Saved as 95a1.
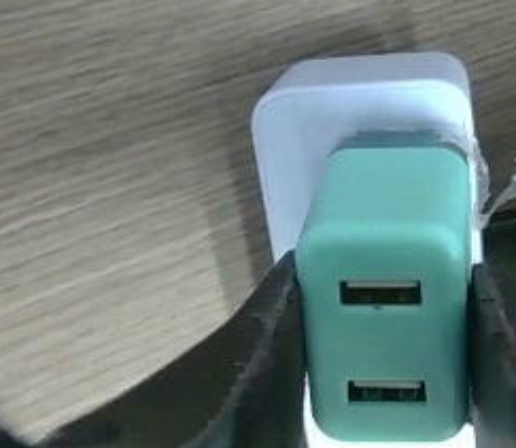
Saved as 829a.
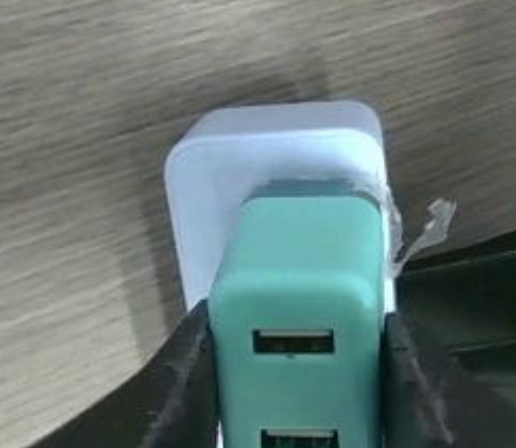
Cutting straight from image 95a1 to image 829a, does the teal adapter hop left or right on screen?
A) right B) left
B) left
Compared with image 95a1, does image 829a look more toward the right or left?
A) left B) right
B) right
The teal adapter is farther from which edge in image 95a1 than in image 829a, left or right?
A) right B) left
B) left
